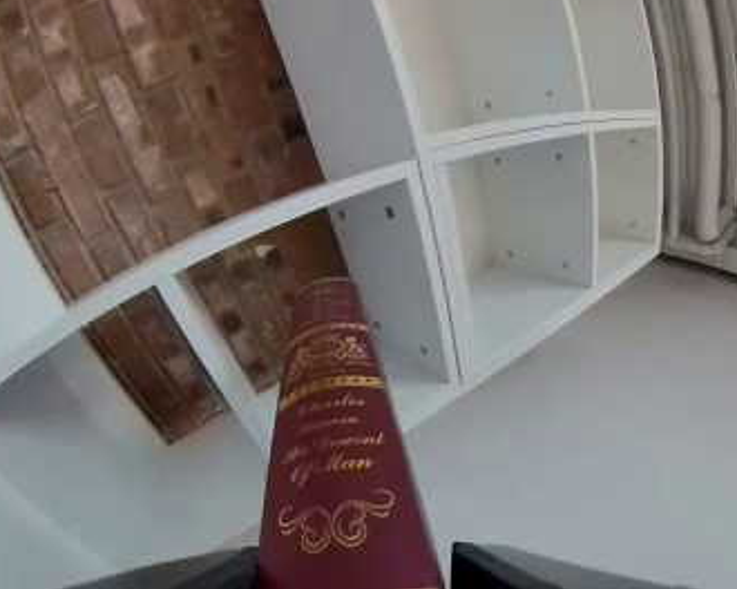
far object the point at (561, 99) vs the point at (546, 585): The point at (561, 99)
the point at (508, 570) distance from viewpoint: 4.9 centimetres
range to the point at (485, 554): 5.9 centimetres
which farther the point at (429, 487) or the point at (519, 567): The point at (429, 487)
straight-line distance the point at (546, 585) to the point at (519, 567): 0.8 centimetres
